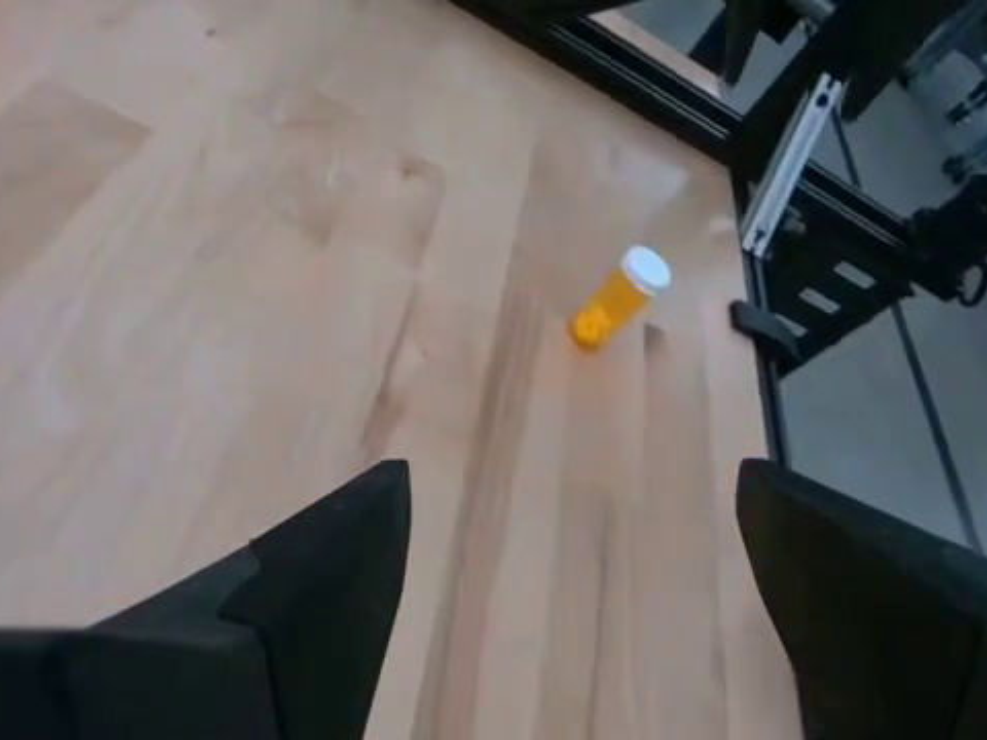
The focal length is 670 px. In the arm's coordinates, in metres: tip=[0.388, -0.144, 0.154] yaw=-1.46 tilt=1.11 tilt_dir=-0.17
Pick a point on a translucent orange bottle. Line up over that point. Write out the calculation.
Translucent orange bottle: pixel (638, 278)
Where the gripper would land: (316, 700)
Offset right in the picture ~ 0.106 m
Offset up in the picture ~ 0.192 m
Picture right, in the arm's axes = (cos(yaw), sin(yaw)) = (cos(-1.46), sin(-1.46)) = (0.111, -0.994)
Picture up, in the arm's axes = (-sin(yaw), cos(yaw)) = (0.994, 0.111)
Move = offset right * picture right + offset up * picture up = 0.106 * (0.111, -0.994) + 0.192 * (0.994, 0.111) = (0.203, -0.084) m
New position = tip + move = (0.388, -0.144) + (0.203, -0.084) = (0.591, -0.228) m
Length of the move = sqrt(0.203**2 + (-0.084)**2) = 0.220 m
Lined up before the move (within 0.02 m)? 0.220 >= 0.02, so no
